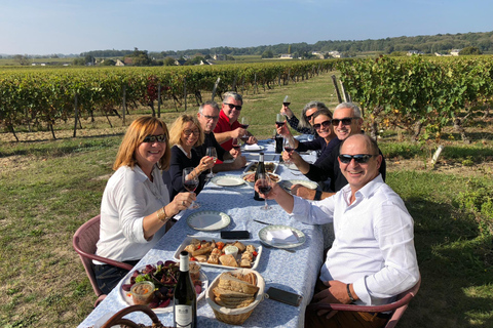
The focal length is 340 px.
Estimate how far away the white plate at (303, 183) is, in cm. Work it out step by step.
Edges: (280, 185), (317, 184)
Actual size ≈ 36.1 cm
Size in pixels = √((317 − 280)² + (185 − 184)²) = 37 px
Distance = focal length × actual size / size in pixels = 340 × 36.1 / 37 = 331.7 cm
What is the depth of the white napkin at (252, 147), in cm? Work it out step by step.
Edges: (243, 148), (262, 147)
Actual size ≈ 28.5 cm
Size in pixels = √((262 − 243)² + (148 − 147)²) = 19 px
Distance = focal length × actual size / size in pixels = 340 × 28.5 / 19 = 510.0 cm
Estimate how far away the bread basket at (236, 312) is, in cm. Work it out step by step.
Edges: (206, 296), (264, 296)
Actual size ≈ 24.9 cm
Size in pixels = 264 − 206 = 58 px
Distance = focal length × actual size / size in pixels = 340 × 24.9 / 58 = 146.0 cm
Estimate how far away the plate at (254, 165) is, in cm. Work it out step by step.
Edges: (246, 167), (276, 167)
Actual size ≈ 35.0 cm
Size in pixels = 276 − 246 = 30 px
Distance = focal length × actual size / size in pixels = 340 × 35.0 / 30 = 396.7 cm
